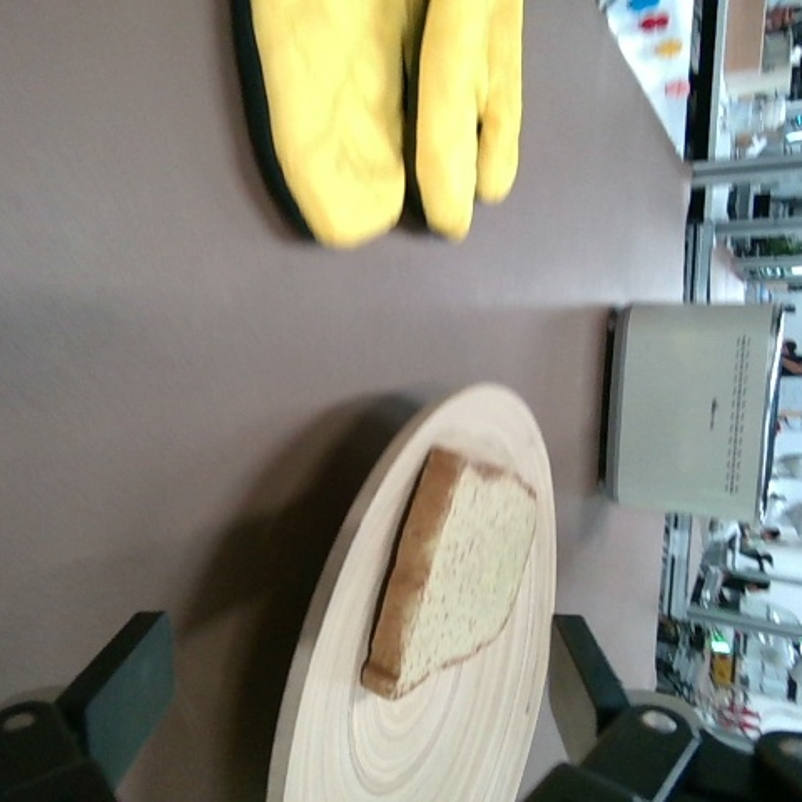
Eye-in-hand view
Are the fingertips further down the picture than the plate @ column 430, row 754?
no
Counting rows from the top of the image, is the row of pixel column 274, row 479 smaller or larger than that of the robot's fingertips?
smaller
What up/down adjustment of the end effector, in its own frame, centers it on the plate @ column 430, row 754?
14.6 cm down
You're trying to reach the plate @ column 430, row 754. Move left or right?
right
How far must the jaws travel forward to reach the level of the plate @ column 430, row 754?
about 18.0 cm
